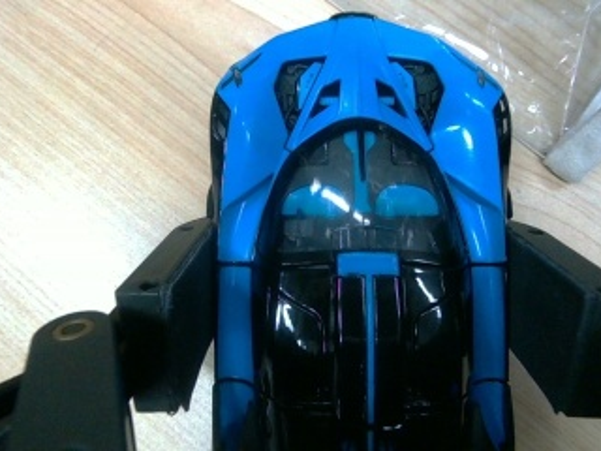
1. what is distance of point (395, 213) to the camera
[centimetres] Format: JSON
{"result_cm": 7.4}
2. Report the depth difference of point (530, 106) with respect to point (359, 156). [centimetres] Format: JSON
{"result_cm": 4.4}
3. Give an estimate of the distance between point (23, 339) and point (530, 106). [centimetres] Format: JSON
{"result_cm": 16.3}
